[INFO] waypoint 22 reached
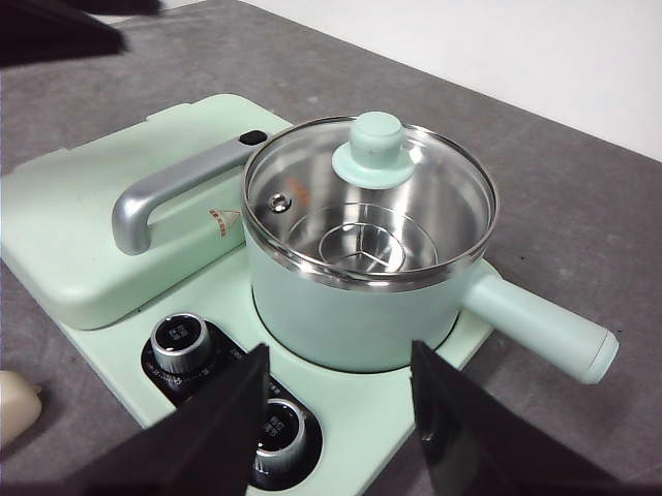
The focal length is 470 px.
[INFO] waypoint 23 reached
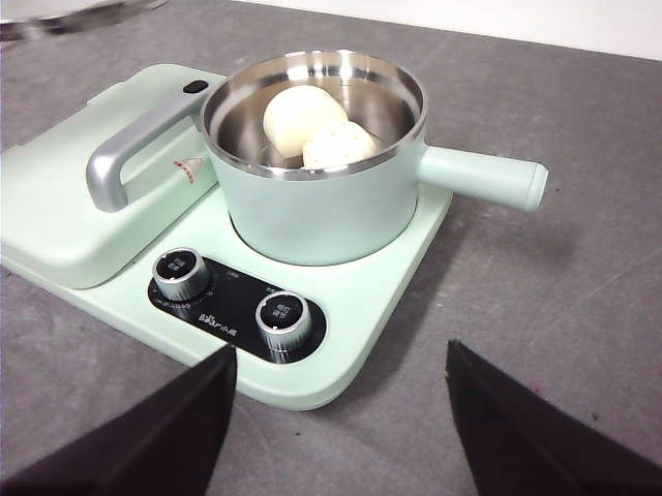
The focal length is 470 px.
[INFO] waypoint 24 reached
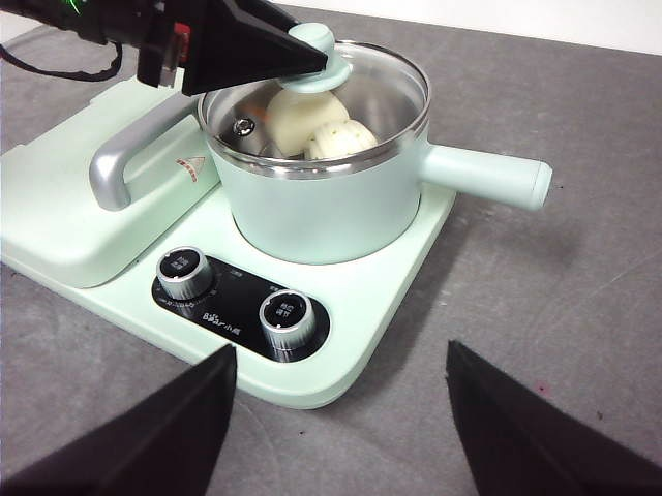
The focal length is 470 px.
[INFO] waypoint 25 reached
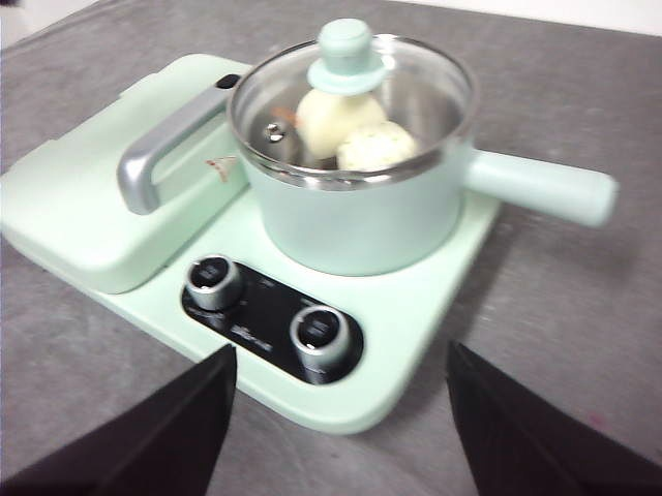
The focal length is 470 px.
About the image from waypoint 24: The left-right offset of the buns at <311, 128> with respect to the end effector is 0.8 inches to the left.
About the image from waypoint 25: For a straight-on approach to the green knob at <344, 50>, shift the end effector 0.1 inches to the right and 3.1 inches up.
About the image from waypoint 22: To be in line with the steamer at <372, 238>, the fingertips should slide 0.9 inches to the right.
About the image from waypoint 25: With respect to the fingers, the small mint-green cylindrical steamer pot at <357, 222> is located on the right.
